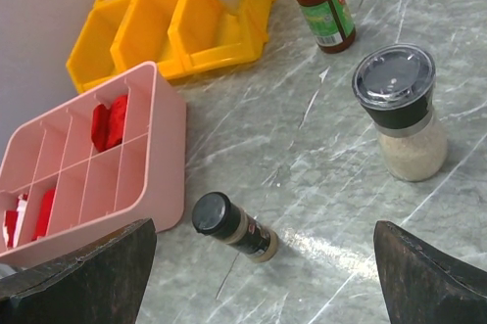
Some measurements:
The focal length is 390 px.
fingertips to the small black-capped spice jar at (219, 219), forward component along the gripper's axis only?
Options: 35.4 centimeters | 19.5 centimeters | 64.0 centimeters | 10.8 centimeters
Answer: 10.8 centimeters
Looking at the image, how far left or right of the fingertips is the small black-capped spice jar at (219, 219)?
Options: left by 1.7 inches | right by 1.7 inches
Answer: left by 1.7 inches
